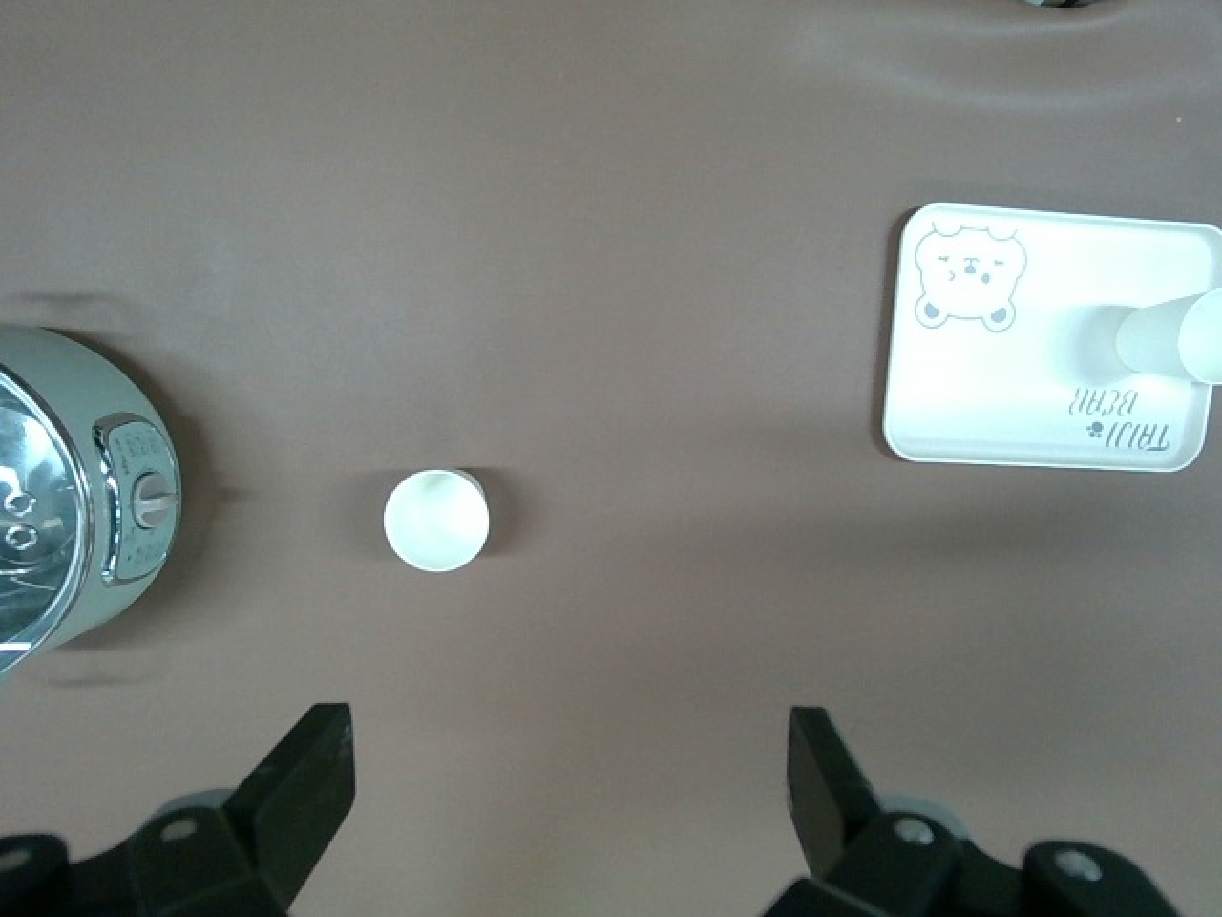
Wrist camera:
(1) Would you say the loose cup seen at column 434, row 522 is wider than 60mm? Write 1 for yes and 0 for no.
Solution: 1
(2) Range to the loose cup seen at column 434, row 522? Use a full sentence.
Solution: The loose cup seen at column 434, row 522 has a depth from the camera of 55.3cm.
